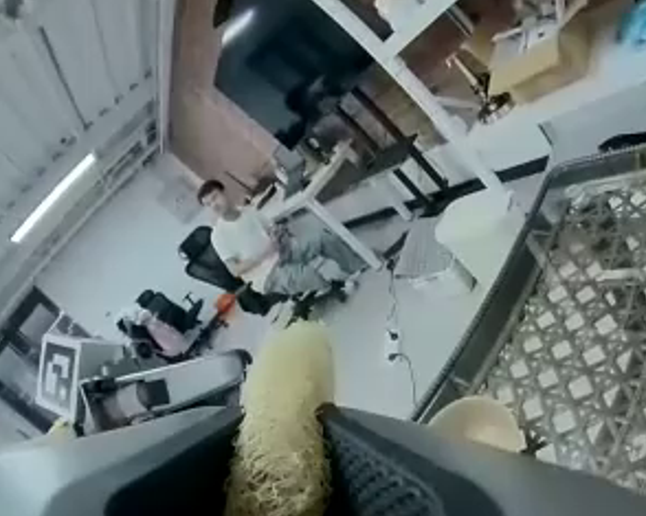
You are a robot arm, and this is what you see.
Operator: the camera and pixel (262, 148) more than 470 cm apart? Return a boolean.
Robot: False
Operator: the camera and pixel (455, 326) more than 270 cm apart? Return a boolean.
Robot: False
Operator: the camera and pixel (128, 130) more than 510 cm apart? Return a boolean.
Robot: False
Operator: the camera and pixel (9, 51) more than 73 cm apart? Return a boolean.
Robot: True
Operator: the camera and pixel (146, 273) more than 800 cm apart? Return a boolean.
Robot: False
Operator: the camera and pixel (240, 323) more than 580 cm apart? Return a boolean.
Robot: False
